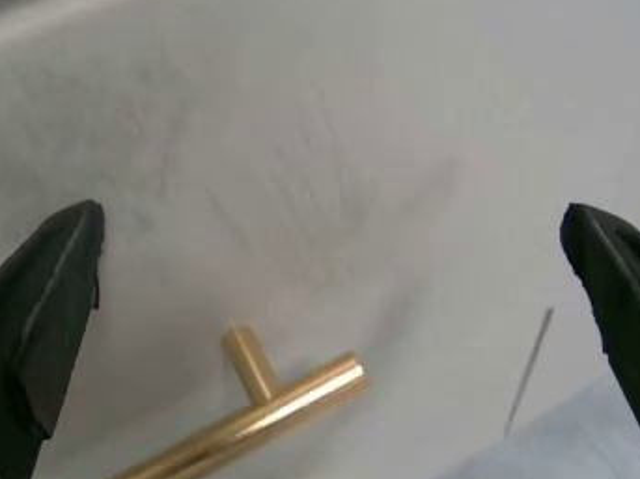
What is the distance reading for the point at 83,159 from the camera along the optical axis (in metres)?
0.15

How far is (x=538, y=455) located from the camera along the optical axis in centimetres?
59.9

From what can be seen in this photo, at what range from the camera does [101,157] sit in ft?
0.50

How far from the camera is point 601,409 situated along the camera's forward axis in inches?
24.33
